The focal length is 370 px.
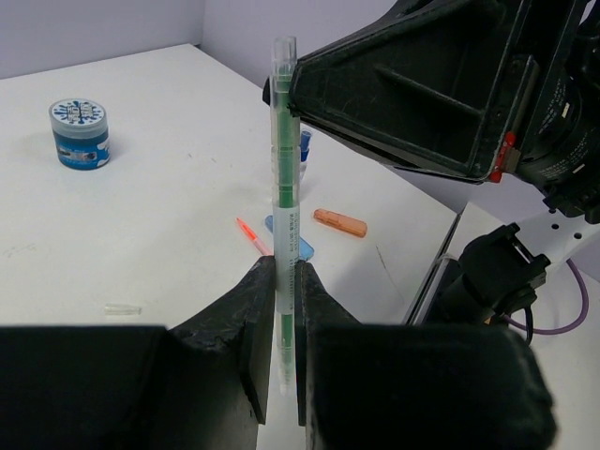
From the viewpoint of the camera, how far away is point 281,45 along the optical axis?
0.11 m

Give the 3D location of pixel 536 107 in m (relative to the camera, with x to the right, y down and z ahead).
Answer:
(0.093, -0.048, 0.143)

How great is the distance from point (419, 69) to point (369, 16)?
0.61 metres

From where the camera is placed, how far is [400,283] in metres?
0.53

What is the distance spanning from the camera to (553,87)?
146 millimetres

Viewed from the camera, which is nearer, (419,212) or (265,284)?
(265,284)

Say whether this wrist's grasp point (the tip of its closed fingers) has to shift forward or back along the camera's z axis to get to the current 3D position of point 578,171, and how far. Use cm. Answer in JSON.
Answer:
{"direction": "forward", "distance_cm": 7.6}

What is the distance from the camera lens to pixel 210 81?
2.461 ft

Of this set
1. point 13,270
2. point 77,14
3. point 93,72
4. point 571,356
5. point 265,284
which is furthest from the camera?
point 93,72

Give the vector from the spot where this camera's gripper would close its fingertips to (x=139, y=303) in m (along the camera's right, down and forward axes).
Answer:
(-0.165, 0.063, 0.241)

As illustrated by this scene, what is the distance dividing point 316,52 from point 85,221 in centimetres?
41.7

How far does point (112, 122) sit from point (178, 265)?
29.4 centimetres

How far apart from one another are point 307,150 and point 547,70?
1.187 feet

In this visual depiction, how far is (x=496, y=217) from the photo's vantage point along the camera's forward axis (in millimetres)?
707

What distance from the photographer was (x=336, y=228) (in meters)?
0.56

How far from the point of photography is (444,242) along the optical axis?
63.7 centimetres

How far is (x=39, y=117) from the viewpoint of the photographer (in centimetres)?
53.4

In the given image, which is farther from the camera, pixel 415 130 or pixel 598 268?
pixel 598 268

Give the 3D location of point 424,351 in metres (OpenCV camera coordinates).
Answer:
(0.011, 0.011, 0.033)

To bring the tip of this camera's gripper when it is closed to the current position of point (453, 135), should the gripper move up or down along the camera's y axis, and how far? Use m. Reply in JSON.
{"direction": "up", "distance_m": 0.054}

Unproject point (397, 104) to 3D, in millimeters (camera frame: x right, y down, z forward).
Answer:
(36, -45, 134)

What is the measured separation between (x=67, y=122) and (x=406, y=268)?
0.49 m

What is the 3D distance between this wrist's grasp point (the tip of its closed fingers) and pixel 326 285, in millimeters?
342

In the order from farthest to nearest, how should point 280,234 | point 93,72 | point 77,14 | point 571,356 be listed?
1. point 93,72
2. point 77,14
3. point 571,356
4. point 280,234

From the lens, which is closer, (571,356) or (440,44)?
(440,44)

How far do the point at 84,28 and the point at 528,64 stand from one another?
0.73 meters

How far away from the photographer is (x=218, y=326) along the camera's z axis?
8.1 cm
